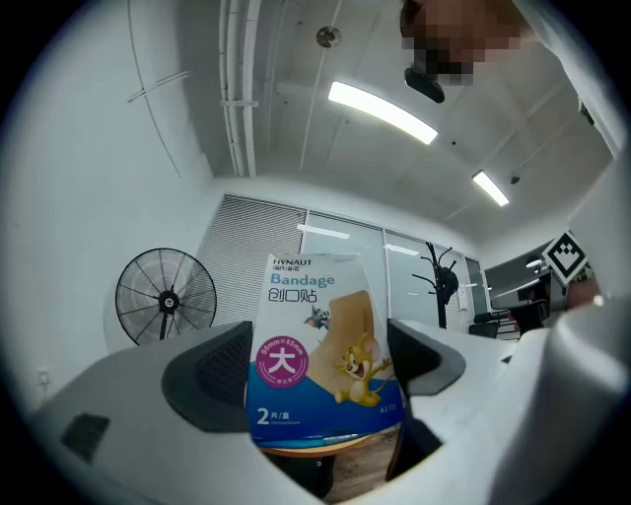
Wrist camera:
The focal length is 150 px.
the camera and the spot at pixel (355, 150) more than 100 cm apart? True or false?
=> true
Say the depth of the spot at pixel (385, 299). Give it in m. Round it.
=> Somewhere near 1.60 m.
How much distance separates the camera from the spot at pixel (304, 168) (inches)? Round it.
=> About 82 in from the camera.
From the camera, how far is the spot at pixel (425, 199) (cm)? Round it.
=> Roughly 260 cm.
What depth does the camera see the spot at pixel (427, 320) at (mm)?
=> Depth: 1627 mm.
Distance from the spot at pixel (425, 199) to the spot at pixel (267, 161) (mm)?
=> Straight line: 3038 mm.
